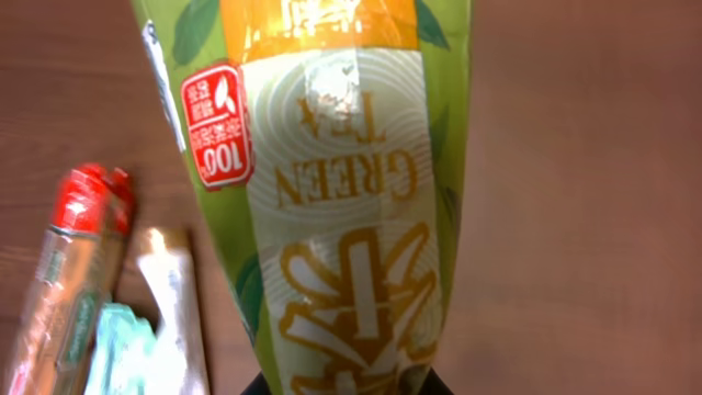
[INFO] the spot at x=85, y=222 distance from lens: 33.0 cm
[INFO] distance the spot at x=325, y=126 to the spot at x=600, y=127: 44.8 cm
[INFO] nearer of the spot at x=325, y=126 and the spot at x=90, y=132: the spot at x=325, y=126
[INFO] the spot at x=555, y=300 depth estimate: 37.1 cm
[INFO] the spot at x=119, y=333 depth estimate: 34.8 cm
[INFO] line length the spot at x=90, y=132 to the spot at x=555, y=300: 54.5 cm
[INFO] range to the spot at x=600, y=127: 39.5 cm
